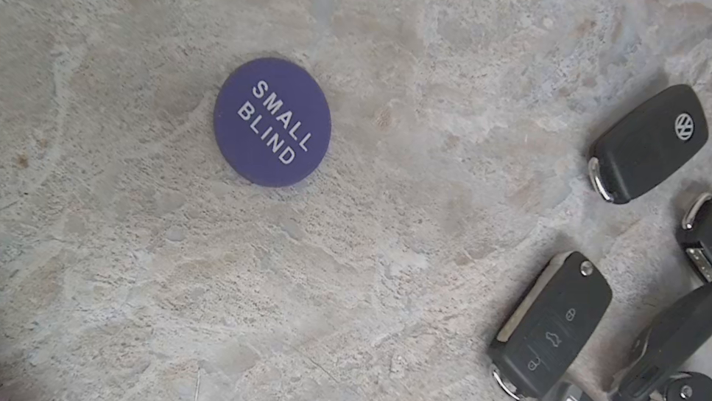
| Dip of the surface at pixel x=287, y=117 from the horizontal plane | 1° |
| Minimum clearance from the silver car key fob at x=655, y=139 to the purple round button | 13 cm |
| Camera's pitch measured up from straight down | 21° |
